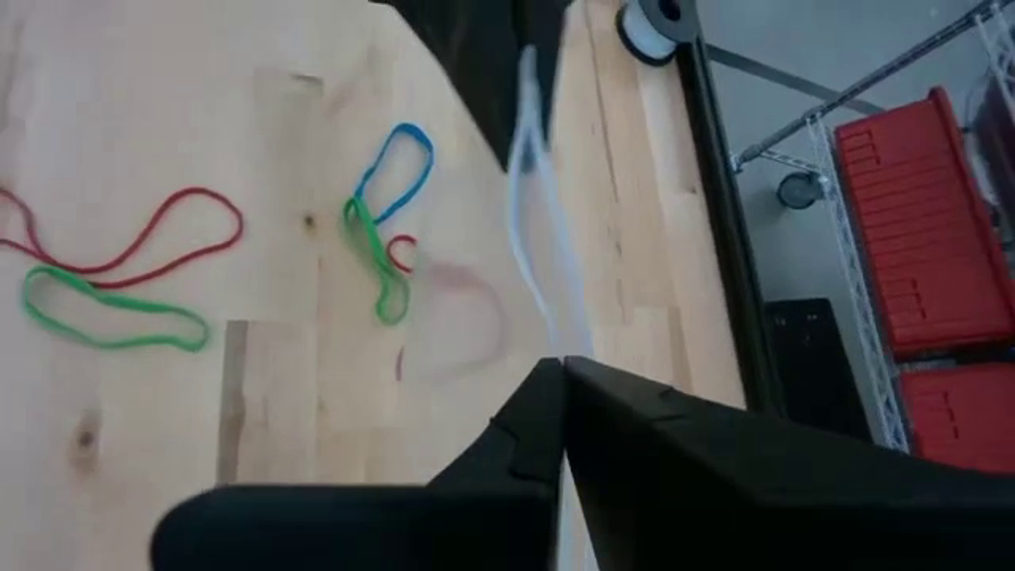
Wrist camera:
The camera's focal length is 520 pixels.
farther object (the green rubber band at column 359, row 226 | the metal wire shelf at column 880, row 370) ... The metal wire shelf.
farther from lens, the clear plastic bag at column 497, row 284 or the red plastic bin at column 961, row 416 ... The red plastic bin.
